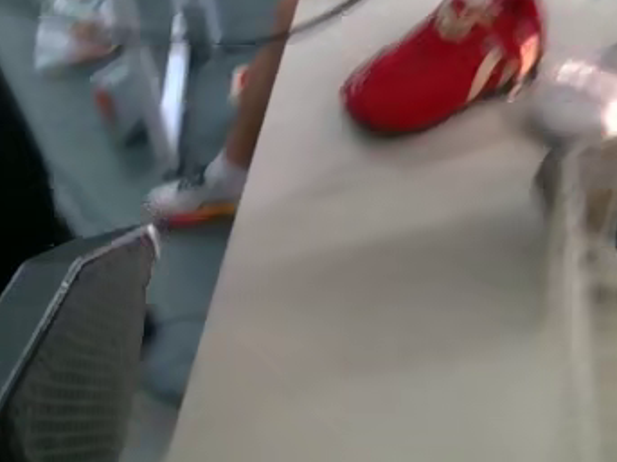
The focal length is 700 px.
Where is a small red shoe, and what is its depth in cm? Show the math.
Location: (475, 47)
Edges: (419, 26), (480, 99)
Size in pixels = √((480 - 419)² + (99 - 26)²) = 95 px
Physical size ≈ 6.7 cm
Depth = focal length × physical size / size in pixels = 700 × 6.7 / 95 = 49.4 cm
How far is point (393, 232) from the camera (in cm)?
41.7
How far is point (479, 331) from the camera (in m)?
0.360
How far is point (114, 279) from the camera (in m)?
0.086
